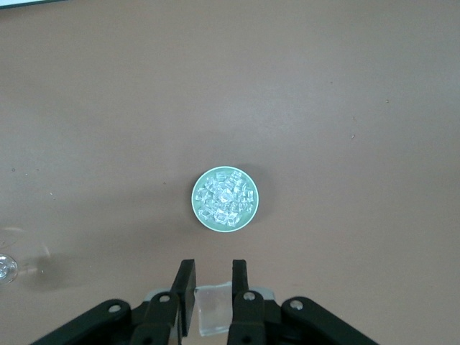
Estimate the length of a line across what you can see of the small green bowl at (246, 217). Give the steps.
Real size ≈ 13.4 cm
Opposite edges: (224, 166), (224, 231)
Size in pixels = 231 − 166 = 65 px
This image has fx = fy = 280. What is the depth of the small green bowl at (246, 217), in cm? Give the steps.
Distance = focal length × real size / size in pixels = 280 × 13.4 / 65 = 57.7 cm
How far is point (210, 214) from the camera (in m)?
0.567
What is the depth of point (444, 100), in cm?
59.2
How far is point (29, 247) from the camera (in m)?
0.616
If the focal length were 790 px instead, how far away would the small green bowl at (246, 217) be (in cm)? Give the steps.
Distance = focal length × real size / size in pixels = 790 × 13.4 / 65 = 162.9 cm
